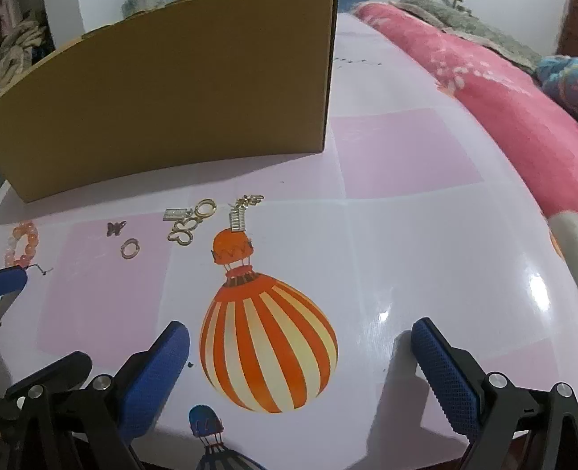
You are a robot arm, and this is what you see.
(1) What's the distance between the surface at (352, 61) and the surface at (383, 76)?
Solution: The direct distance between the surface at (352, 61) and the surface at (383, 76) works out to 0.061m.
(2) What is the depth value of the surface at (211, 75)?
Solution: The camera sees the surface at (211, 75) at a depth of 0.125m.
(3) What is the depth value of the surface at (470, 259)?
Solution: From where the picture was taken, the surface at (470, 259) is about 0.117m away.
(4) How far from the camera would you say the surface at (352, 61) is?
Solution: Measured from the camera, the surface at (352, 61) is 0.281m away.
